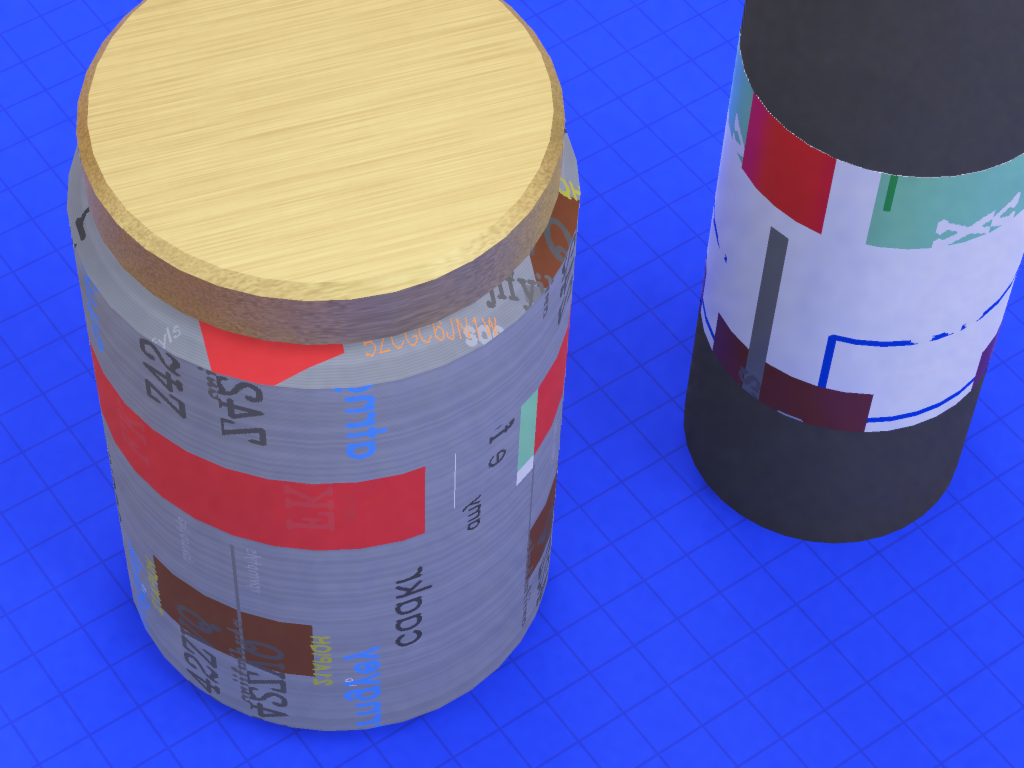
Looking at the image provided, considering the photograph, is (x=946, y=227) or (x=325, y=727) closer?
(x=946, y=227)

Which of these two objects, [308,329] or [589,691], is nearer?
[308,329]

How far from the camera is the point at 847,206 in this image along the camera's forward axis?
43.7cm

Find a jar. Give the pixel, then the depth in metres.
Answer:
(329, 340), 0.389 metres

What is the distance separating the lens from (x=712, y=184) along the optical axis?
0.578 m

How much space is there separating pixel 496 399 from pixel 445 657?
0.075 m

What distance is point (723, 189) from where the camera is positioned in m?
0.469

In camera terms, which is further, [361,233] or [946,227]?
[946,227]

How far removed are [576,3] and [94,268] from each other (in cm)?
23.6

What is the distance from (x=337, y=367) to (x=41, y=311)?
175 mm

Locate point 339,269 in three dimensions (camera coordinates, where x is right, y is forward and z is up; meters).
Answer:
(-0.027, 0.382, 0.018)

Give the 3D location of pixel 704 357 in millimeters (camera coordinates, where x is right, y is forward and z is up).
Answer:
(39, 505, 5)

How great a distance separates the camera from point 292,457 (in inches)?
16.09

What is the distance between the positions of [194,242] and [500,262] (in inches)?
1.90

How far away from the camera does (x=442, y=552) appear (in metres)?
0.441

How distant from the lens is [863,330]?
0.462m

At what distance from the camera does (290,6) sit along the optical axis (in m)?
0.416

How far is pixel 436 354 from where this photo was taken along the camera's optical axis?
396 mm
